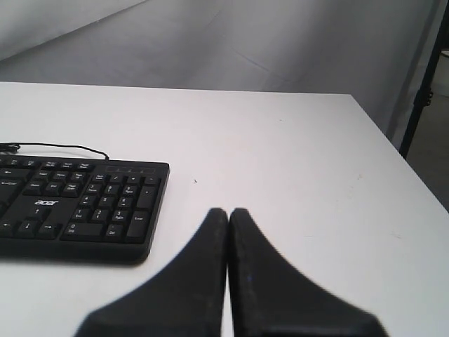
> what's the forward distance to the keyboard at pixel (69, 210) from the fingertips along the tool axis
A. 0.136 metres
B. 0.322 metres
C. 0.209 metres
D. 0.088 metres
C
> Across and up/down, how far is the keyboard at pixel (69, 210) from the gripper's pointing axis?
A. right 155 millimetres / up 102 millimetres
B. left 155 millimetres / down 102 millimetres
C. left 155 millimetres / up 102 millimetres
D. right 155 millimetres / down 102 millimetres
B
